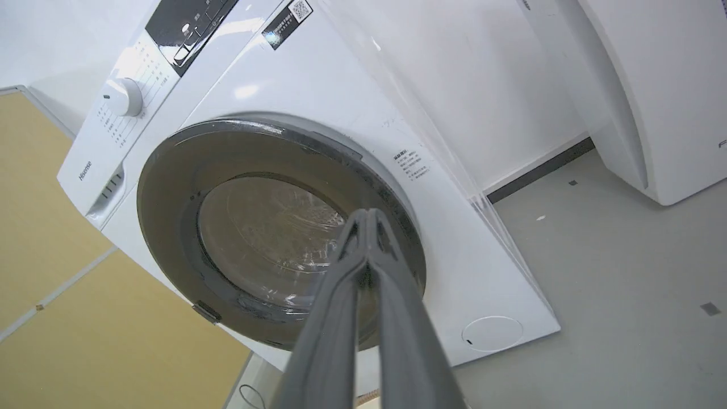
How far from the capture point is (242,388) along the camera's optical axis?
1.13 m

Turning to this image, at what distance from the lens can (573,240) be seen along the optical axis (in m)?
0.66

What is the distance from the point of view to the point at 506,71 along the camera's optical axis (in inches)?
29.90

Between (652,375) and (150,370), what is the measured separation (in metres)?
1.34

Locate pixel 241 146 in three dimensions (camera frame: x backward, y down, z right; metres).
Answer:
(-0.368, -0.072, -0.160)

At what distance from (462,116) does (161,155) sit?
75.4cm

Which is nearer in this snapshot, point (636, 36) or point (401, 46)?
point (636, 36)

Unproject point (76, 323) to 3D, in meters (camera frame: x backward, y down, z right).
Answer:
(-0.863, 0.402, -0.926)

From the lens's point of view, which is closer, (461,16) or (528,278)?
(528,278)

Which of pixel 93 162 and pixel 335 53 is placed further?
pixel 93 162

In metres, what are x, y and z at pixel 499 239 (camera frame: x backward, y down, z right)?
(-0.443, 0.062, 0.219)

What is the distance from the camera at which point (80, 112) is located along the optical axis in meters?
1.01

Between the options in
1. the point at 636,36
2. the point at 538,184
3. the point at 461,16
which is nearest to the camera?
the point at 636,36

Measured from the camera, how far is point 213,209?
484mm

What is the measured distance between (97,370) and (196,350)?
30.3 cm

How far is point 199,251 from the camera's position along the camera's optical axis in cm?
52.0

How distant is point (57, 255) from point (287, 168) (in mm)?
1117

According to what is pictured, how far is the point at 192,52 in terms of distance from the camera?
0.37m

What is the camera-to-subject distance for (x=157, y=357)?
0.97m

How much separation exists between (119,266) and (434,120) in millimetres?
1243

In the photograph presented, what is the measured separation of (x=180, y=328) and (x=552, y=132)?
147.4cm

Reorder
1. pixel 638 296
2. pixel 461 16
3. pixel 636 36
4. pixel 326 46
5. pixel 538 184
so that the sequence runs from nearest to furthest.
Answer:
pixel 326 46
pixel 636 36
pixel 638 296
pixel 461 16
pixel 538 184

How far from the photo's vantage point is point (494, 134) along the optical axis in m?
0.84
